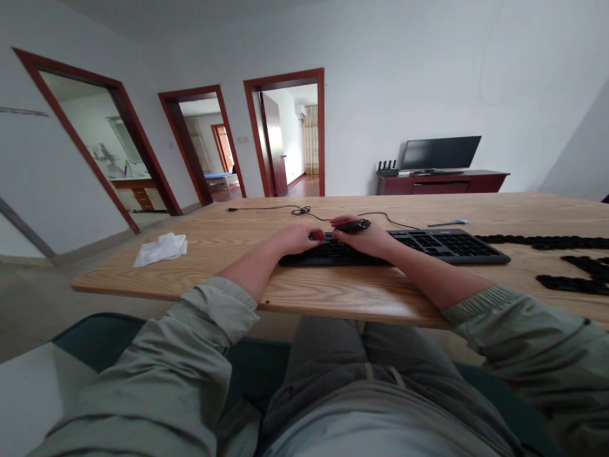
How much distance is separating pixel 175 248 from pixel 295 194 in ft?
13.747

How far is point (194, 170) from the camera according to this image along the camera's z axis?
9.169 feet

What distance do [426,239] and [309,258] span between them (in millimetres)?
265

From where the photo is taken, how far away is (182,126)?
2.553 m

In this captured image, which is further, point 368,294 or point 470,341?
point 368,294

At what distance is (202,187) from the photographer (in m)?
2.973

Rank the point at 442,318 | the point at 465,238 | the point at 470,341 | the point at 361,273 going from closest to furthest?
1. the point at 470,341
2. the point at 442,318
3. the point at 361,273
4. the point at 465,238

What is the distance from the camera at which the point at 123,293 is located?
333mm

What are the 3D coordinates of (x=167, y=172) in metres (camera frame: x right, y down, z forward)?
(-1.872, -1.018, 2.537)

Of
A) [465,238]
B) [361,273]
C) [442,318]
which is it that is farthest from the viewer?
[465,238]

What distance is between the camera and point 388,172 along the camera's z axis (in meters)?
2.379

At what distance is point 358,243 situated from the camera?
35.6 cm

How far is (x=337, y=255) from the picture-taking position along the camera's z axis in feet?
1.343

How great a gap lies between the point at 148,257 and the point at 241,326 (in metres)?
0.357

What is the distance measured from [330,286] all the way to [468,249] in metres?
0.301

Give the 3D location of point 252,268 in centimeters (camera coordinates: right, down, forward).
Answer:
(-8.2, 8.3, 30.6)

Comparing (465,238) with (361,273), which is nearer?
(361,273)

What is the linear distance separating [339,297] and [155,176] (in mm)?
3038

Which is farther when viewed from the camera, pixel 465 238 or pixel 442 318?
pixel 465 238

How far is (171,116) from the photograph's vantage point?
7.839 feet

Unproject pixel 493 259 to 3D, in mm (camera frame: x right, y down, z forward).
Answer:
(345, 75, 387)

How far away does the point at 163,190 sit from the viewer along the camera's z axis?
251.3 cm

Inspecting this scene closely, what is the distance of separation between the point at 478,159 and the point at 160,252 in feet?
9.925
